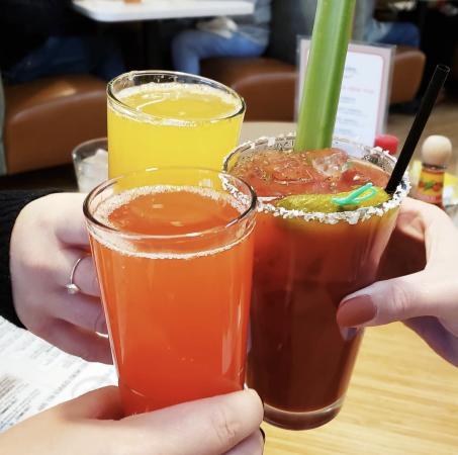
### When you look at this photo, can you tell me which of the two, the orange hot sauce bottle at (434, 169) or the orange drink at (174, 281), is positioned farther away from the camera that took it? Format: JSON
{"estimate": "orange hot sauce bottle"}

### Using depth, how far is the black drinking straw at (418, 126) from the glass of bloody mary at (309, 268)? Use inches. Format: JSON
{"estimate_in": 3.4}

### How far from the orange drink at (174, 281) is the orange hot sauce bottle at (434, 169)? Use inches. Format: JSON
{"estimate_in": 17.1}

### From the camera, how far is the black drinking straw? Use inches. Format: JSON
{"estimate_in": 17.9}

